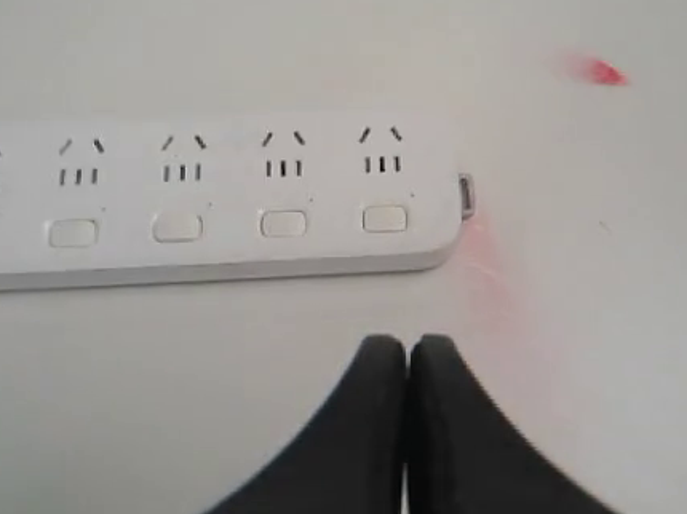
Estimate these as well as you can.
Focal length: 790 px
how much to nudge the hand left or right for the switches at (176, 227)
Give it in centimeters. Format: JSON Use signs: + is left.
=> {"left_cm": 8.9}
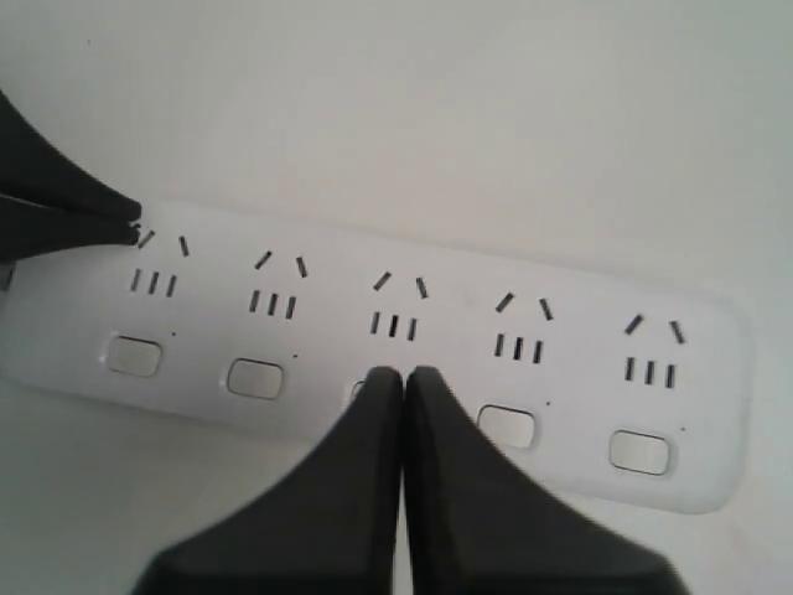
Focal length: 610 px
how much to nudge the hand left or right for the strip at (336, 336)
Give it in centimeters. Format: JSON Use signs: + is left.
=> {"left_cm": 2.1}
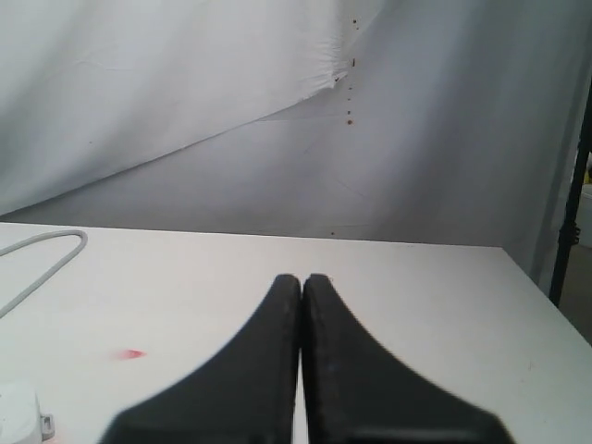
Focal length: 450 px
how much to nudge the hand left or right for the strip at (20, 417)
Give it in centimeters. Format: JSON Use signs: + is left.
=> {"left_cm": 19.5}
